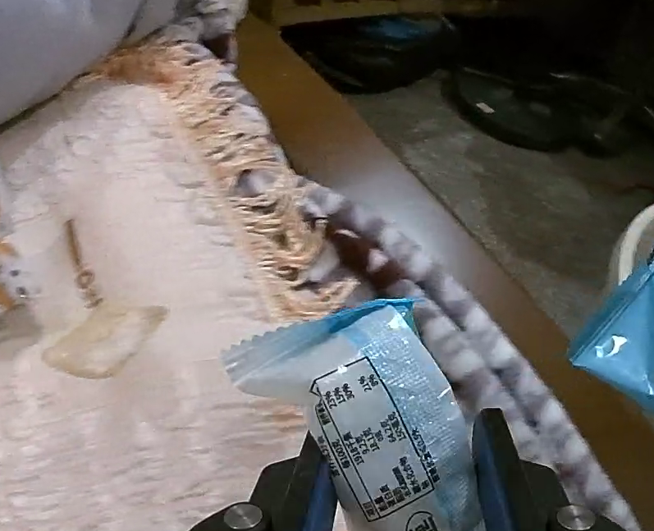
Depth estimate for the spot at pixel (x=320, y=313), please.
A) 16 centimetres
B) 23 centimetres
B) 23 centimetres
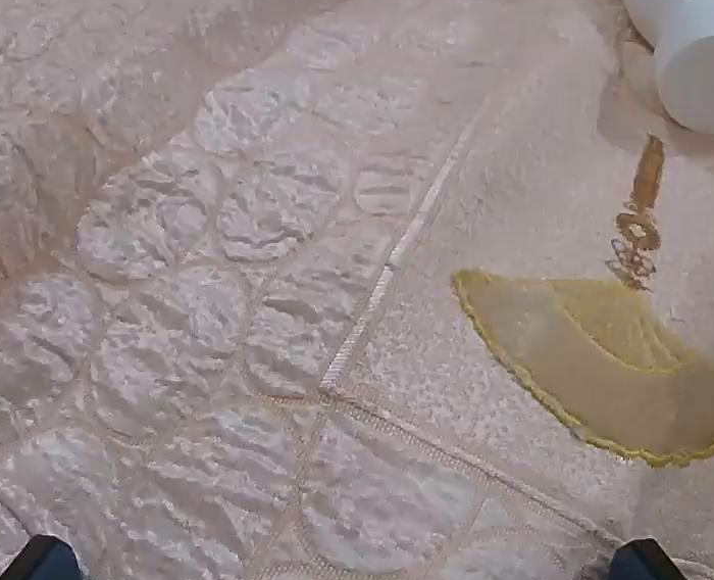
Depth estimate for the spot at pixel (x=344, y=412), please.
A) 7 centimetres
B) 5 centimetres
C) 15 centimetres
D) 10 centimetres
D) 10 centimetres
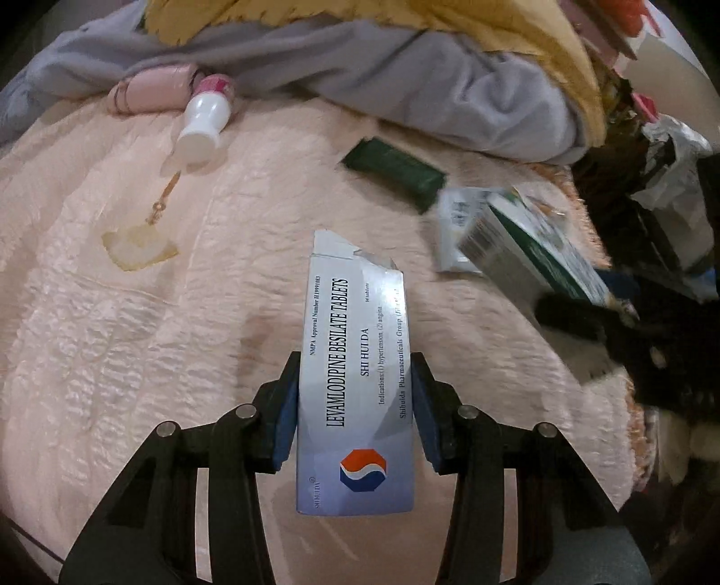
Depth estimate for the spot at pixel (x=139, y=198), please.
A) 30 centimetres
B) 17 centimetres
B) 17 centimetres
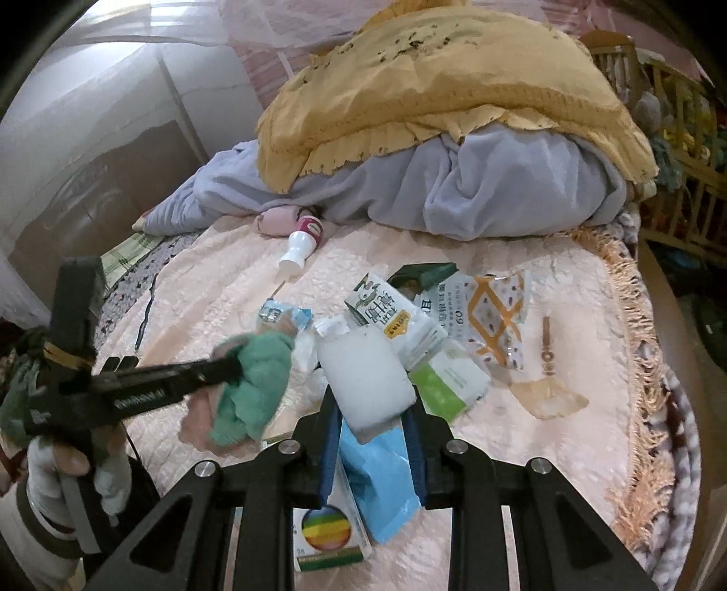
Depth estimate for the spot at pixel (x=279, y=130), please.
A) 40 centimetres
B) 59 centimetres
A) 40 centimetres
